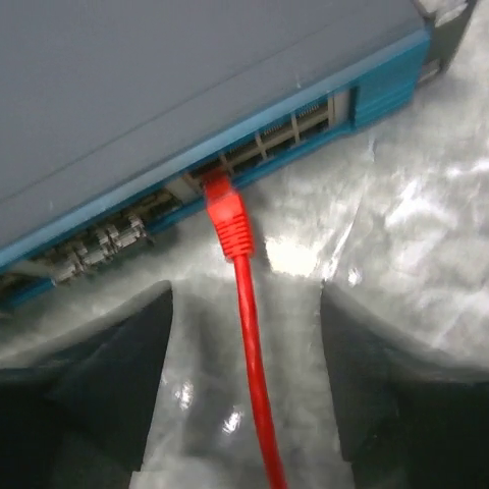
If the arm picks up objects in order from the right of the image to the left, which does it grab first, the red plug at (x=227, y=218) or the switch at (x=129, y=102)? The red plug
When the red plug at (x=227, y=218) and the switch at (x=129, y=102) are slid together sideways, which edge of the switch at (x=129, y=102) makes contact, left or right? Right
